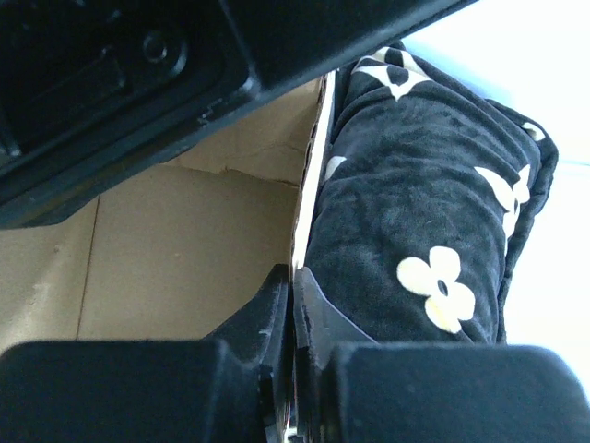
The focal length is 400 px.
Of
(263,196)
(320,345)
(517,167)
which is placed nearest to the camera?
(320,345)

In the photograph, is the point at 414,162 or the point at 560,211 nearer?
the point at 414,162

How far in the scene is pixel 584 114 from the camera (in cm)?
59.8

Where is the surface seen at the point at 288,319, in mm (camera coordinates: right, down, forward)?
(-2, 25, 100)

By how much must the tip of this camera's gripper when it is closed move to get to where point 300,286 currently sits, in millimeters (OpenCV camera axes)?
(3, -1, -31)

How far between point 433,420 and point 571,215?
2.581 ft

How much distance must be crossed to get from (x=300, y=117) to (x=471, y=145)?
0.447m

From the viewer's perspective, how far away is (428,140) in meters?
0.524

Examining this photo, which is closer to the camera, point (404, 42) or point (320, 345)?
point (320, 345)

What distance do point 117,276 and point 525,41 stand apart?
0.588 metres

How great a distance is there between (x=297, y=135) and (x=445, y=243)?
0.376 meters

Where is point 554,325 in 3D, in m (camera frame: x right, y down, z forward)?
(0.399, 0.159, 0.607)

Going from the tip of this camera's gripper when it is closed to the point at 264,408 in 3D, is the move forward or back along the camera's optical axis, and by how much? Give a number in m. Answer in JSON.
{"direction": "back", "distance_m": 0.094}

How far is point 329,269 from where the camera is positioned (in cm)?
48.7

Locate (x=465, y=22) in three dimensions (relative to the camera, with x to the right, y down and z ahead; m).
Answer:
(0.229, -0.268, 0.537)

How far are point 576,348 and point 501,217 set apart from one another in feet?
0.819

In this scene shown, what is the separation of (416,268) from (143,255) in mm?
363

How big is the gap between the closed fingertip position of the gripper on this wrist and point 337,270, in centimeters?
34.1

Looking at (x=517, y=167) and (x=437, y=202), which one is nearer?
(x=437, y=202)

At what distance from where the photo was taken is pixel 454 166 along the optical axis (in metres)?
0.511

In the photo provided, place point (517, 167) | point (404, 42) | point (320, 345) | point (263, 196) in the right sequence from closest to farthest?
point (320, 345)
point (263, 196)
point (517, 167)
point (404, 42)

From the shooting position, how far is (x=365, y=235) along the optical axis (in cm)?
48.7

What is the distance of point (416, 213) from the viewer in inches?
19.18

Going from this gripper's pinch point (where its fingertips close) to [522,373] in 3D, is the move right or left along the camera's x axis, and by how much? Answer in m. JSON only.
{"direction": "right", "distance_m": 0.020}

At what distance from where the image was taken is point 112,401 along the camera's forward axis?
0.100ft

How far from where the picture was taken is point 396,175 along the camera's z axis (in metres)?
0.503

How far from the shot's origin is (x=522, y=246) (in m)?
0.584
